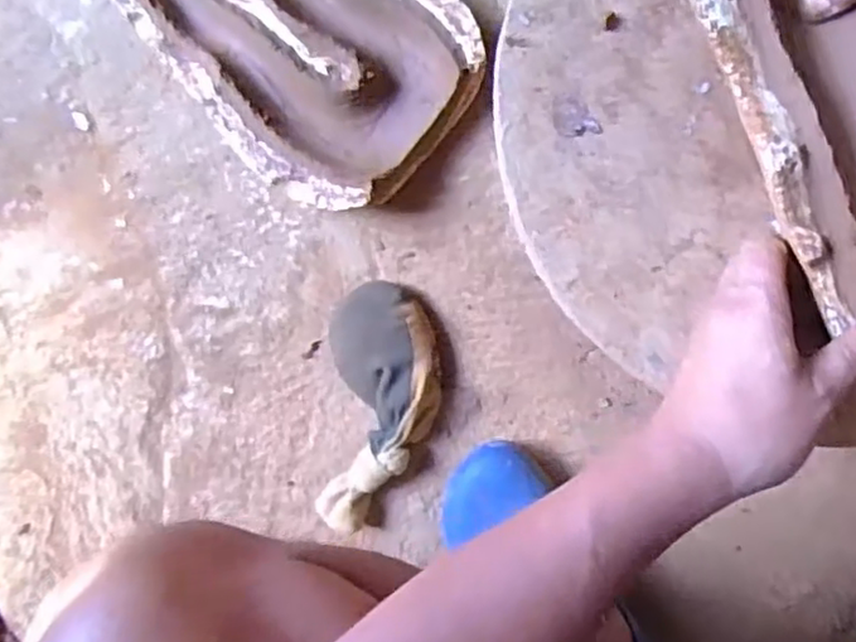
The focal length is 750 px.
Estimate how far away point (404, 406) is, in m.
0.66
